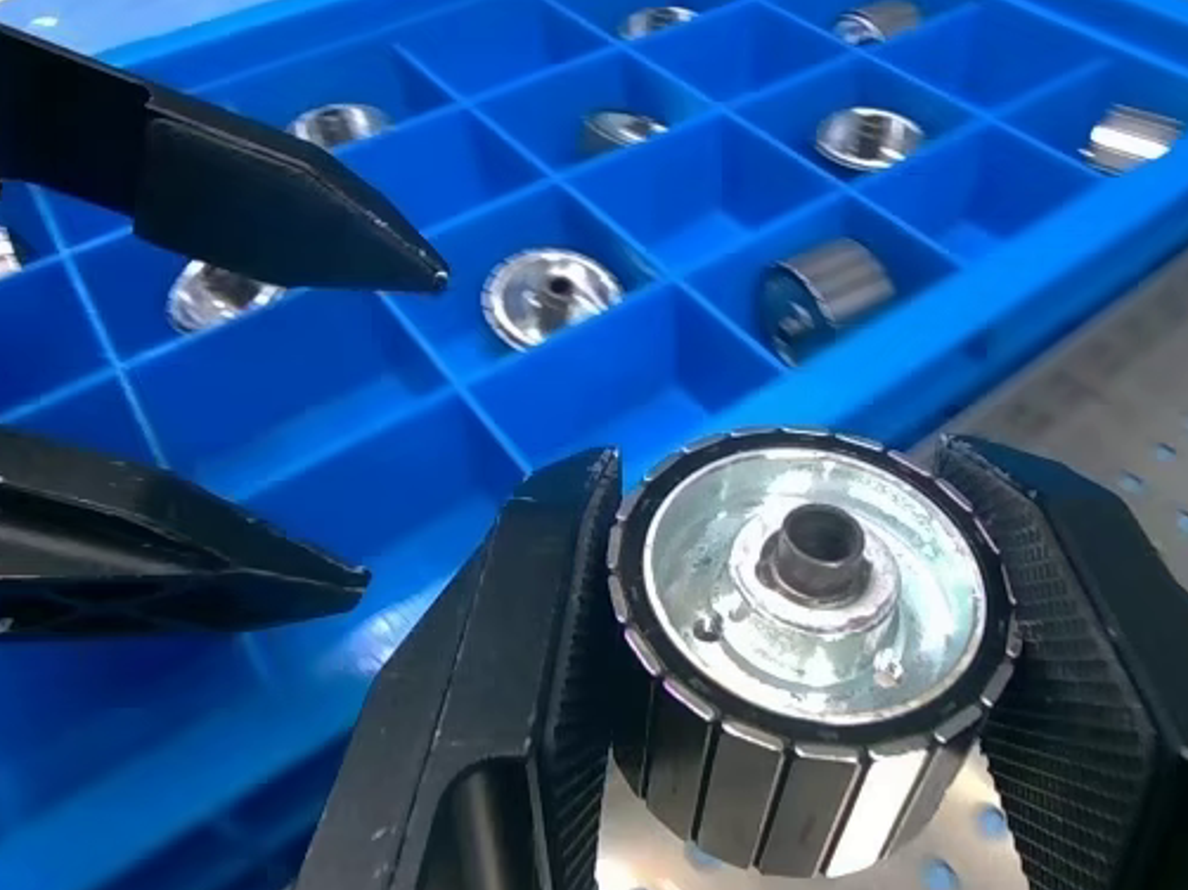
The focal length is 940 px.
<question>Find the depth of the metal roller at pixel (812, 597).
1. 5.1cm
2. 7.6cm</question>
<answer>2</answer>
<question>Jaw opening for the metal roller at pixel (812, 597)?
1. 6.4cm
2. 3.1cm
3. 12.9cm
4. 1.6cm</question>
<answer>2</answer>
